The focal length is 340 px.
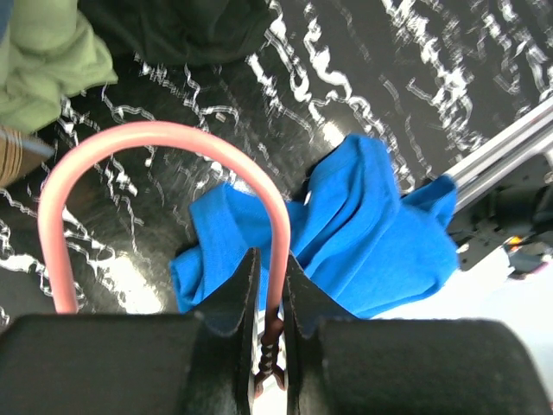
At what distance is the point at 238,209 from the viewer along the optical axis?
0.359m

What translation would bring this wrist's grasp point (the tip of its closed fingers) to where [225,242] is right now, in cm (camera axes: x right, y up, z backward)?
(-4.9, -1.2, -18.2)

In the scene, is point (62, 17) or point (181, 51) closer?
point (62, 17)

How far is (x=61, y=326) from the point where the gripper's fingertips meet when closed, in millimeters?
118

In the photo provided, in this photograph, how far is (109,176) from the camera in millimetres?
346

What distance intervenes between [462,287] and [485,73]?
289 mm

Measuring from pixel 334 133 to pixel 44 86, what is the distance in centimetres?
28.8

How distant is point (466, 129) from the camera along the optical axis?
44.3cm

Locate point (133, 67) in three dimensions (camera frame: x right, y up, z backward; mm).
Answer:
(-151, 149, -349)

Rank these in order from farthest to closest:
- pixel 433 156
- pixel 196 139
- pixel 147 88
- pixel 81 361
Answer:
pixel 433 156 > pixel 147 88 > pixel 196 139 > pixel 81 361

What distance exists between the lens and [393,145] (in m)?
0.419

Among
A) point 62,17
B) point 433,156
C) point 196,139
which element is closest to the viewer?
point 196,139

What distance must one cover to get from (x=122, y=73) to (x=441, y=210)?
0.387 meters

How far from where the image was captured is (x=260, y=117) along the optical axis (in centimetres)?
38.0

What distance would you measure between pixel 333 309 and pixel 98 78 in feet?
0.938

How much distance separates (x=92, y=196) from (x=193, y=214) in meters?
0.104

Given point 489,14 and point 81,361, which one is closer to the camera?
point 81,361

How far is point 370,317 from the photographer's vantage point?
72 mm

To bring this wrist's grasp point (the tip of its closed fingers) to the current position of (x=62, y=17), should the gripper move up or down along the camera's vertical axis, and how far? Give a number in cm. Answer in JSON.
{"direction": "up", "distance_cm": 14.0}

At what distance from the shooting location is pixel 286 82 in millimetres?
387

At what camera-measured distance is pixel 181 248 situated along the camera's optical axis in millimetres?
363

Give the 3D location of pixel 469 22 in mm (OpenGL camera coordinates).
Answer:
(255, 249, -442)

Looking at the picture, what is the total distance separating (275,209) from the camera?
99 millimetres

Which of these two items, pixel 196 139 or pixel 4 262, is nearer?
pixel 196 139

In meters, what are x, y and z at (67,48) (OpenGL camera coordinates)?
(-0.153, 0.118, -0.243)

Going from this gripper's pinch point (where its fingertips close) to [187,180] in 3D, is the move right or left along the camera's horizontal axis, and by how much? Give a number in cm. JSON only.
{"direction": "left", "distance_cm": 9.6}

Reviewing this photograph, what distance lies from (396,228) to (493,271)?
7.72 inches
